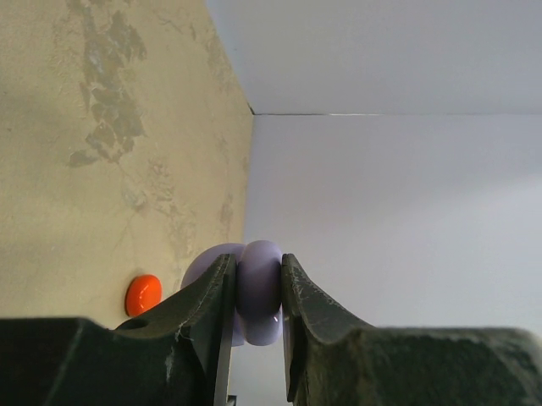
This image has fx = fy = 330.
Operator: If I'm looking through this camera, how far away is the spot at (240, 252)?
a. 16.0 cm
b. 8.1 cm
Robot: a
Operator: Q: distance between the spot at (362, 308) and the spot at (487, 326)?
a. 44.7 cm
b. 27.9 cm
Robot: b
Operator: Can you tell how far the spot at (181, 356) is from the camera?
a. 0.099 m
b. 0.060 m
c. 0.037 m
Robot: b
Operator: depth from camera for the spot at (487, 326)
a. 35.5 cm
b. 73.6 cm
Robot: b
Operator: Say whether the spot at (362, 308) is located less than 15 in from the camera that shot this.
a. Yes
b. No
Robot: b
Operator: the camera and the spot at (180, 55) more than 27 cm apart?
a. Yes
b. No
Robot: a
